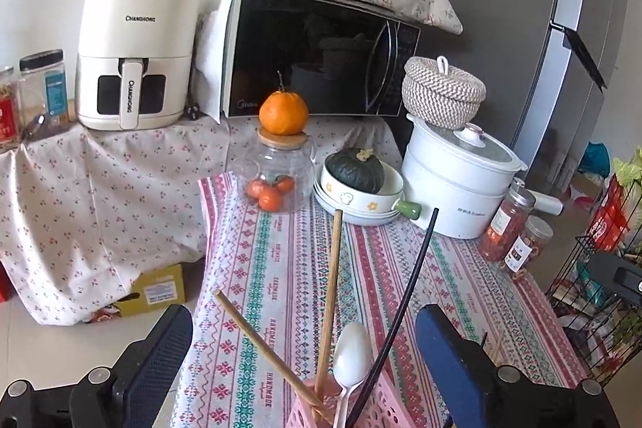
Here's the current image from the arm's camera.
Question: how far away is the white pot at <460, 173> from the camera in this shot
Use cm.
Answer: Approx. 50.6 cm

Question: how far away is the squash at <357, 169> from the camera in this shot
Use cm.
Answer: Approx. 53.6 cm

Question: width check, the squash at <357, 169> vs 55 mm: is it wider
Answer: Yep

